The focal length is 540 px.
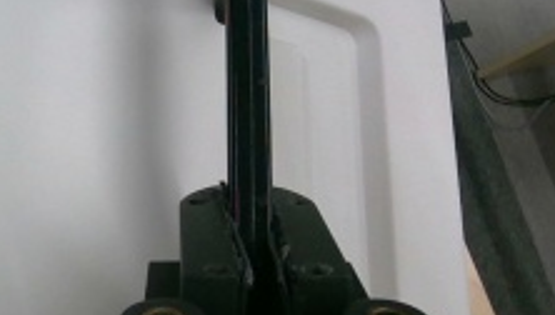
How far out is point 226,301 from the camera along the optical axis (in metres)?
0.079

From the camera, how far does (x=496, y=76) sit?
5.207 feet

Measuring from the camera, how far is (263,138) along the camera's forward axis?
0.106 metres

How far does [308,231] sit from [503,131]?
1581 millimetres

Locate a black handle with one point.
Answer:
(246, 43)

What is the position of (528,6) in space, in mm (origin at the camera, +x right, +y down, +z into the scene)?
(743, -448, 1802)

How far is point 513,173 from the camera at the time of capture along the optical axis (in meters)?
1.528

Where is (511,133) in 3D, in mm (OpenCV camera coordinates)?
(618, -58, 1574)

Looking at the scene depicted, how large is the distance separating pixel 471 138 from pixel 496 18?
0.429m

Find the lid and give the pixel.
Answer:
(46, 156)

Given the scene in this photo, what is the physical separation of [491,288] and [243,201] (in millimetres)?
1388

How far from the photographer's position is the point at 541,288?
1453 mm

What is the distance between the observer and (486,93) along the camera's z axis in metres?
1.565

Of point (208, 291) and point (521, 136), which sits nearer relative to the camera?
point (208, 291)

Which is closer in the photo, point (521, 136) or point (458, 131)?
point (458, 131)

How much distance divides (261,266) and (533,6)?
6.358ft

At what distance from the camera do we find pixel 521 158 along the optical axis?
5.129 ft

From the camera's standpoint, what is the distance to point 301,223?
0.318 feet

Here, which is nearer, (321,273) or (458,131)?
(321,273)
